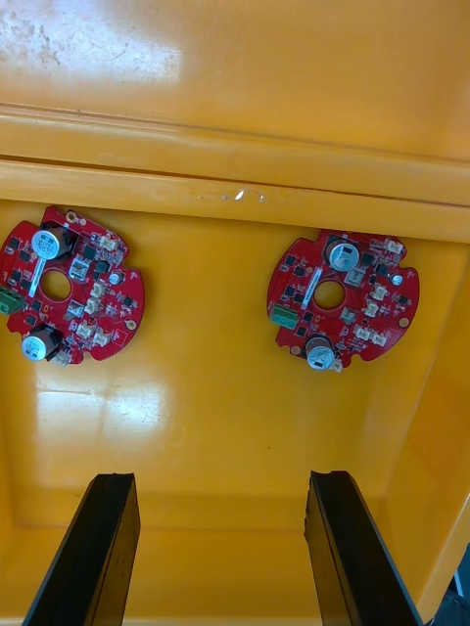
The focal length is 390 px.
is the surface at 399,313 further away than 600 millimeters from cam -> no
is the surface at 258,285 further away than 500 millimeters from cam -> no
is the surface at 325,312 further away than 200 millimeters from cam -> yes
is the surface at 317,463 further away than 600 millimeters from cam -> no
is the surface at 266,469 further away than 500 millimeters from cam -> no
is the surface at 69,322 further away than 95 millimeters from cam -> yes
